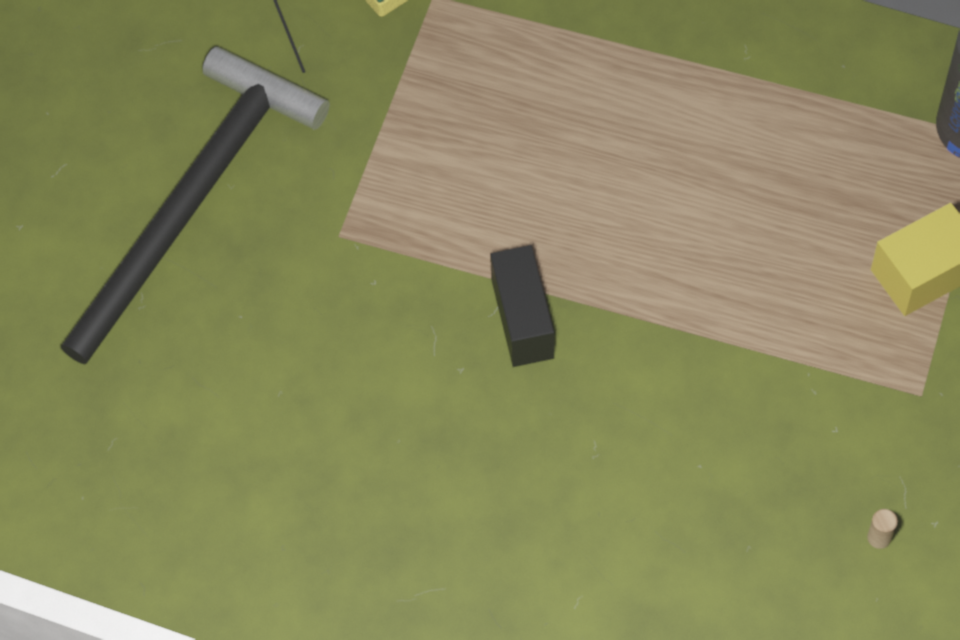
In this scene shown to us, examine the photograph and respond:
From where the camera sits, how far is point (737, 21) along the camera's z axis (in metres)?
2.100

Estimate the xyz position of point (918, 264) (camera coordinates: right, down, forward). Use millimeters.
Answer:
(347, -44, 1935)

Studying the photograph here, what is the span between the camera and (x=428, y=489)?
1.914 m

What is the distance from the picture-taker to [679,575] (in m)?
1.876

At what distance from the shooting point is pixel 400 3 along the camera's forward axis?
2.113 metres

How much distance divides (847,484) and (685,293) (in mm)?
207

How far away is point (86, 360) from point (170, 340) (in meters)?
0.070

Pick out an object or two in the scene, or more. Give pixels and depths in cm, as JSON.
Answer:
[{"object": "cylinder", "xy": [882, 528], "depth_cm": 184.9}, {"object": "box", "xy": [522, 305], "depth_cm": 192.8}]

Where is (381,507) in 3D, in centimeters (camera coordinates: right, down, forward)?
(-7.7, 14.6, 190.9)

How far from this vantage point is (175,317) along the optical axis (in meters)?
1.988

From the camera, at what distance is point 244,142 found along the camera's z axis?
204.8 centimetres

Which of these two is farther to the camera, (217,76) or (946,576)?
(217,76)

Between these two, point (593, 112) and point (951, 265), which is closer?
point (951, 265)

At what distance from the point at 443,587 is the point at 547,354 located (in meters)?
0.209

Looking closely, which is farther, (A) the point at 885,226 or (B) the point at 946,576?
(A) the point at 885,226

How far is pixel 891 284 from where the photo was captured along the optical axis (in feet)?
6.434

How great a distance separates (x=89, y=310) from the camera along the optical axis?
77.45 inches

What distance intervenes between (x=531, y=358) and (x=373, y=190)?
208mm
